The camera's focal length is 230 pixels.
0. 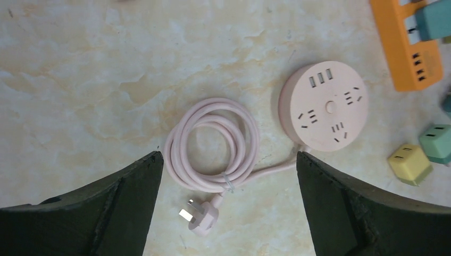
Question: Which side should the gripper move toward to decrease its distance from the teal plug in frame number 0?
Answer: Right

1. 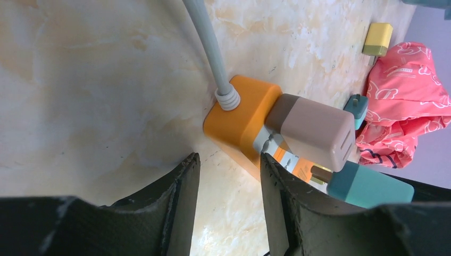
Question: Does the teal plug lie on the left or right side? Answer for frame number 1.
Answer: Right

